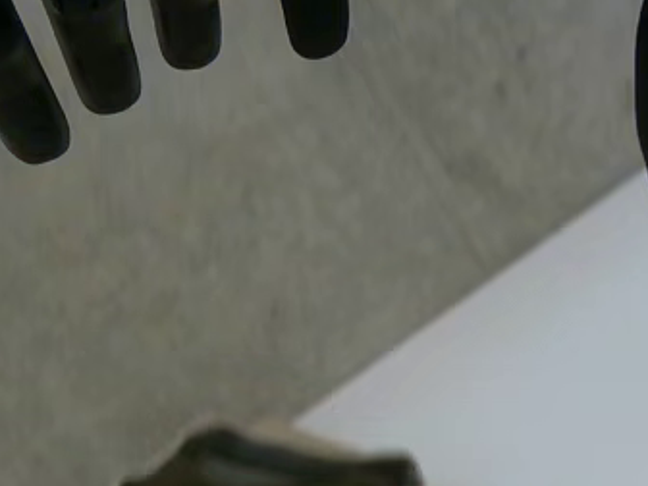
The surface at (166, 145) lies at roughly 71.8 cm from the camera.
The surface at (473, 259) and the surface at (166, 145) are 31.9 cm apart.
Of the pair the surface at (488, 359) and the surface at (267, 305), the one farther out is the surface at (267, 305).
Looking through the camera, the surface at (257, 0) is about 72.1 cm away.
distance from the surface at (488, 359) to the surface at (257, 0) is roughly 39.0 cm
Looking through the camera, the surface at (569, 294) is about 59.3 cm away.
